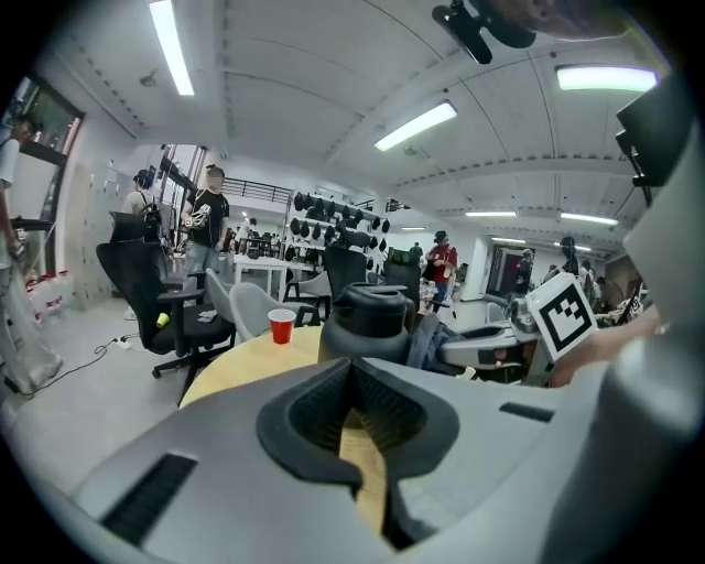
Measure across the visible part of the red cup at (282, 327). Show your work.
True size ≈ 9.4 cm
Opposite edges: (282, 308), (282, 343)
Apparent size = 343 - 308 = 35 px
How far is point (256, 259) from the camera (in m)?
1.885
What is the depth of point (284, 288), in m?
1.901
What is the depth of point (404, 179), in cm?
344.4
